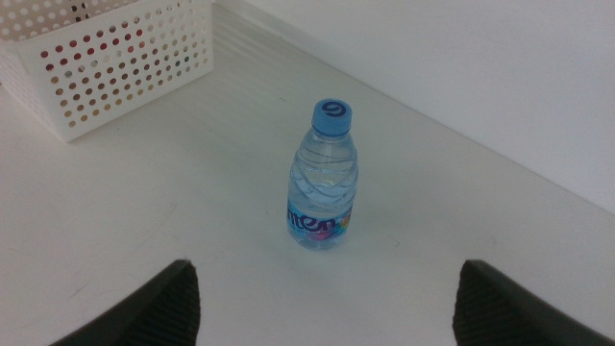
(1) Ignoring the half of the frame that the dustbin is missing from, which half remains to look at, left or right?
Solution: Left.
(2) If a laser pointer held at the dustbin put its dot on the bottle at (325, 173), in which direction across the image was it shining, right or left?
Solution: Right.
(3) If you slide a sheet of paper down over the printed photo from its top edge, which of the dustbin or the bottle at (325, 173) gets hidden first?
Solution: The dustbin.
